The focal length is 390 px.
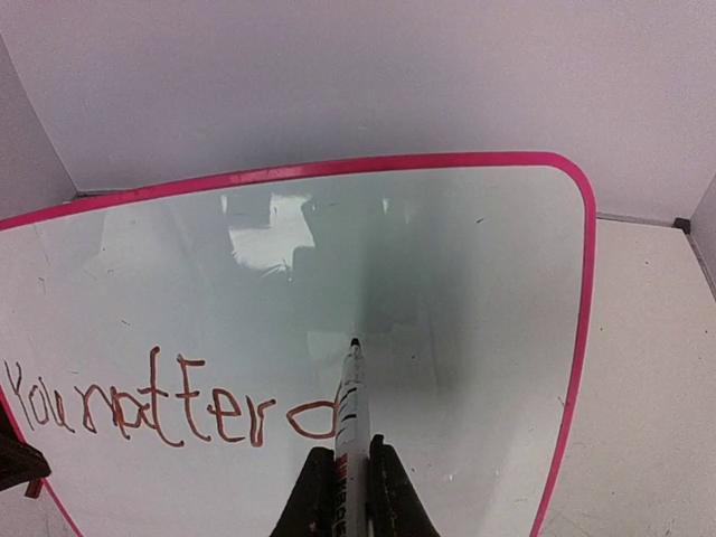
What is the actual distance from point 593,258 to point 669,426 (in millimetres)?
285

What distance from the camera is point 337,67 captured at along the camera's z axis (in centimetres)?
42.0

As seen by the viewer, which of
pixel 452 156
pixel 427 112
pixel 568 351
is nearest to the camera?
pixel 452 156

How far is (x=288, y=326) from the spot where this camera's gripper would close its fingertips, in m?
0.075

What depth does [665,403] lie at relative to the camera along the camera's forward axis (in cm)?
28.3

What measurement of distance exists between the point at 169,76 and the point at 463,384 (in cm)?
52.7

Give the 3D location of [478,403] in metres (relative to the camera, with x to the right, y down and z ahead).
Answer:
(0.060, 0.062, 0.166)

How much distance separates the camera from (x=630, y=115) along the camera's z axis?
0.374 m

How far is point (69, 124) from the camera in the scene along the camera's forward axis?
0.535m

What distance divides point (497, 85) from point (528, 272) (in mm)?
345

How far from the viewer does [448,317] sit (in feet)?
0.512

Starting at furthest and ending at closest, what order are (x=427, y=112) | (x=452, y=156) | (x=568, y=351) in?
(x=427, y=112) → (x=568, y=351) → (x=452, y=156)

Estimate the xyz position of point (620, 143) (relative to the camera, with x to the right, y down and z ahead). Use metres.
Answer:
(0.360, -0.168, 0.408)

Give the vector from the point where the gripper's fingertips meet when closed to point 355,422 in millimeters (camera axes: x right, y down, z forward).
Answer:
(-1, -7, 11)

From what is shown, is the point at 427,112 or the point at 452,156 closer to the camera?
the point at 452,156

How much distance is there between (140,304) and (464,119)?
42.3 centimetres

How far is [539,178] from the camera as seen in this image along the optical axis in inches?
5.53

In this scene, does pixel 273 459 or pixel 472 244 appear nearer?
pixel 472 244

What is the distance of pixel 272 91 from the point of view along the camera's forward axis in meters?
0.456

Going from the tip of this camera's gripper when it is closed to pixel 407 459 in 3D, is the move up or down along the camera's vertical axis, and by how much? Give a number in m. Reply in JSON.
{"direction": "down", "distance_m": 0.043}

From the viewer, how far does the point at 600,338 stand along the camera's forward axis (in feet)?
1.126

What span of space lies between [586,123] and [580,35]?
0.391ft

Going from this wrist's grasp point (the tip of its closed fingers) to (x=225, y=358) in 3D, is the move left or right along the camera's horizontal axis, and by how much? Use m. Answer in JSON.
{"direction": "left", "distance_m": 0.058}

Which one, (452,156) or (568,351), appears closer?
(452,156)

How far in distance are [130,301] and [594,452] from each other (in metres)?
0.370

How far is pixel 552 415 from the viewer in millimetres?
169

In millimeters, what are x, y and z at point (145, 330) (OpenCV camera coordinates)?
(-94, 28, 160)
